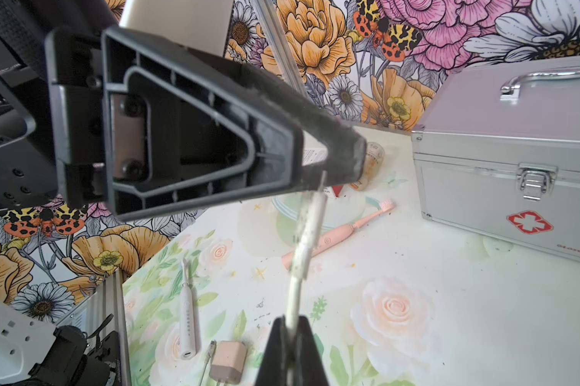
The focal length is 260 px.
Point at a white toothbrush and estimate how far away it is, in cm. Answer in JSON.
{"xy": [187, 322], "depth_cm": 45.8}
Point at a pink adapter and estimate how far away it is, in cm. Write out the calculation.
Location: (228, 367)
Opposite edges: (211, 364), (242, 371)
Size in the image = √((242 - 211)² + (371 - 364)²) = 32 px
Actual size ≈ 4.5 cm
Distance from the camera = focal length · actual size / size in the image = 260 · 4.5 / 32 = 36.6 cm
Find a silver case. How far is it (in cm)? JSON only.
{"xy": [526, 163], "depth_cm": 27.0}
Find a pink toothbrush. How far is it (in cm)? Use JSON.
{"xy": [339, 233], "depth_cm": 45.9}
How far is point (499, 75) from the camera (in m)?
0.339
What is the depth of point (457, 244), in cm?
37.4
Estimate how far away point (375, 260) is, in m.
0.411
